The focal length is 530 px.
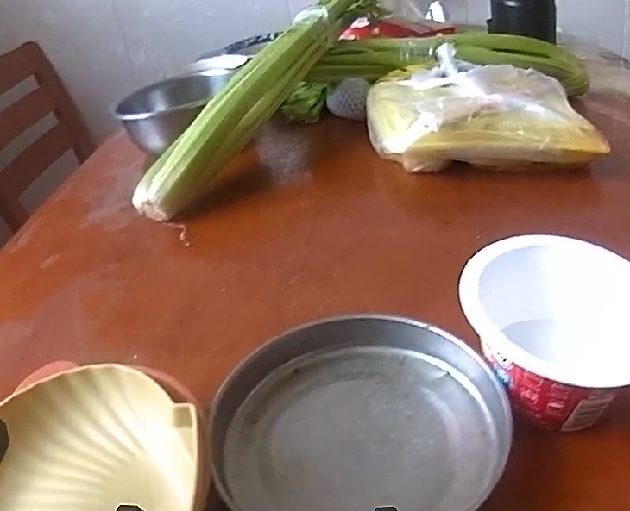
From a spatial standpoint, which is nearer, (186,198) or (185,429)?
(185,429)

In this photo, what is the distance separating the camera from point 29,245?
460 mm

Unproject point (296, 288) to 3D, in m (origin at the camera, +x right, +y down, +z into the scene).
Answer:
(-0.012, 0.021, 0.343)

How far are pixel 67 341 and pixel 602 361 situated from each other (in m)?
0.329

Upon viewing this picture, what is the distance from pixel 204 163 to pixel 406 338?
0.250m

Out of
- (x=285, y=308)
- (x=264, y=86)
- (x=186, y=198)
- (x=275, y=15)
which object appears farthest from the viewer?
(x=275, y=15)

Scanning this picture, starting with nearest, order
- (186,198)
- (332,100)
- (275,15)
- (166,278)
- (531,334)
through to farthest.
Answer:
(531,334), (166,278), (186,198), (332,100), (275,15)

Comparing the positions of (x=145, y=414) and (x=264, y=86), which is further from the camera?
(x=264, y=86)

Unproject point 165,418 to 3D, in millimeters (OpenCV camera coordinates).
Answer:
(-67, 72, 224)

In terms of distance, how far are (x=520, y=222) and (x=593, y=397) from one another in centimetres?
20.8

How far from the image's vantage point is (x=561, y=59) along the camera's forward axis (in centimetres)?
61.9

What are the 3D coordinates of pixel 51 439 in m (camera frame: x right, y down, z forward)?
(-0.133, 0.088, 0.234)

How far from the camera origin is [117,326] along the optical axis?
0.334 metres

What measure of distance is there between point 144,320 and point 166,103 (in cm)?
37.0

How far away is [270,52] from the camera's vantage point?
19.91 inches

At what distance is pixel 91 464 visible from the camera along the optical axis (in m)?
0.221

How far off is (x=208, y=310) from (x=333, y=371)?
0.102m

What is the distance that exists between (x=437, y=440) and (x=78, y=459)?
0.172m

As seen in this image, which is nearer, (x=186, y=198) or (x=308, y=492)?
(x=308, y=492)

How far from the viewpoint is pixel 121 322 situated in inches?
13.21

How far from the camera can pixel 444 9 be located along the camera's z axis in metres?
1.086

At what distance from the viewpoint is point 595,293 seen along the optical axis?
0.265 m

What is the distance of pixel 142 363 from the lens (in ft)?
0.986
